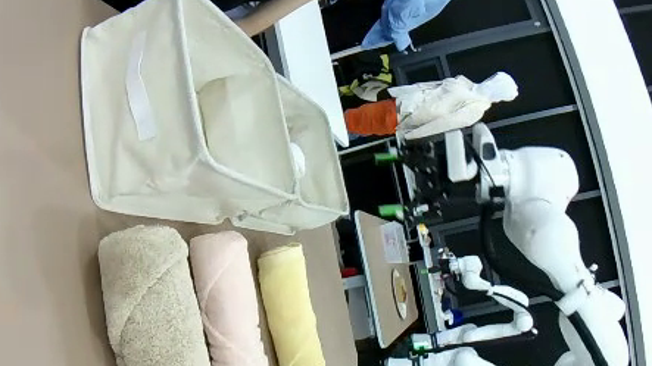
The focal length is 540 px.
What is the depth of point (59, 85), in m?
0.480
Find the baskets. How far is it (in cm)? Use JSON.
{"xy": [195, 122], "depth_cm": 47.4}
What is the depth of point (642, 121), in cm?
355.4
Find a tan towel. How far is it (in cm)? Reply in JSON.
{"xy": [156, 328], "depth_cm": 46.5}
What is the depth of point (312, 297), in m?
1.099
